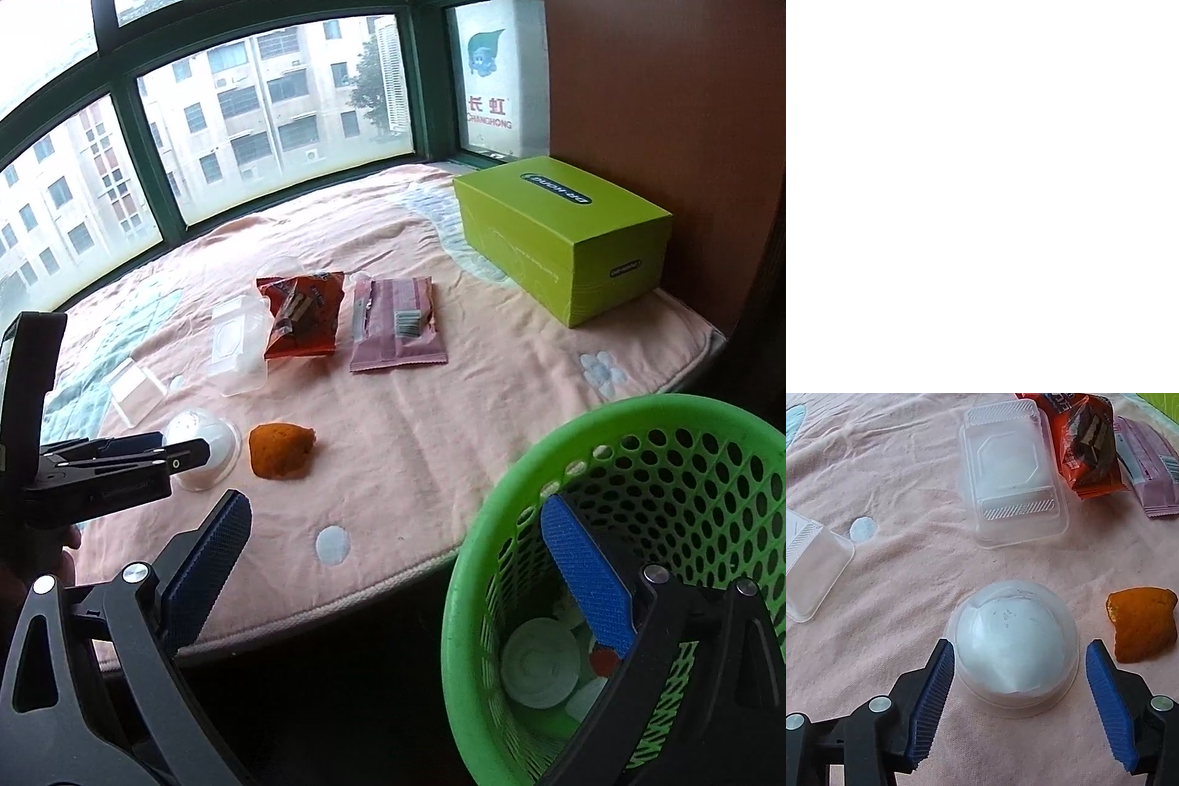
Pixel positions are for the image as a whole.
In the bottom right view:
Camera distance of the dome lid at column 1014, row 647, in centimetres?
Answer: 12.3 centimetres.
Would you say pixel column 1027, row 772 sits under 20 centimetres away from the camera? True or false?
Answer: True.
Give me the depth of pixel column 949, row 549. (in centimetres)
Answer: 17.7 centimetres.
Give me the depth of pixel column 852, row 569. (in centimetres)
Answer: 16.8 centimetres.
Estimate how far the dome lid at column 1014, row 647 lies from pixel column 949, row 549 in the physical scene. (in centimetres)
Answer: 7.8 centimetres.
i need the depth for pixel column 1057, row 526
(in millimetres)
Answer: 169 millimetres.
